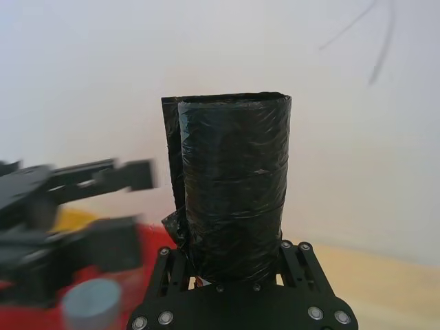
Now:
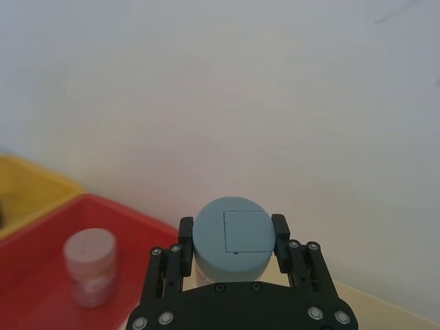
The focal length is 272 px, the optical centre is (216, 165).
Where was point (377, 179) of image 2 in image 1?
[360, 149]
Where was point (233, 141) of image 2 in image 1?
hidden
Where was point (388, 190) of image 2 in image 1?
[369, 156]
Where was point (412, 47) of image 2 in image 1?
[360, 52]
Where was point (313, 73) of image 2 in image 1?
[299, 80]
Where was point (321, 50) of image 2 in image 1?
[301, 64]
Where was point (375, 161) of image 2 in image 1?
[355, 136]
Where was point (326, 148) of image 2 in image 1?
[318, 134]
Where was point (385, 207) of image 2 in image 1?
[370, 171]
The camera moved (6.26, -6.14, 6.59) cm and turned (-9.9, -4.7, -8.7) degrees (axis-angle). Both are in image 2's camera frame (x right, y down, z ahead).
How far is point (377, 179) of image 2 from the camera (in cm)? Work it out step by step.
Same point in image 1: (360, 149)
Lens distortion: small
With the camera's turn undone = (360, 149) rotated by (9.9, 4.7, 8.7) degrees = (398, 125)
Parallax in y = 125 - 179 = -54 px
Pixels from centre = 125 - 165 = -40 px
Depth = (focal length * move down - pixels from centre * move ahead) / parallax = (272 * (-6.14) - (-40) * 6.59) / (-54) = (-1670.08 - (-263.6)) / (-54) = -1406.48 / (-54) = 26.0 cm
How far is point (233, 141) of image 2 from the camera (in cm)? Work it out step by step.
Same point in image 1: hidden, so can't triangulate
Depth: about 29.8 cm
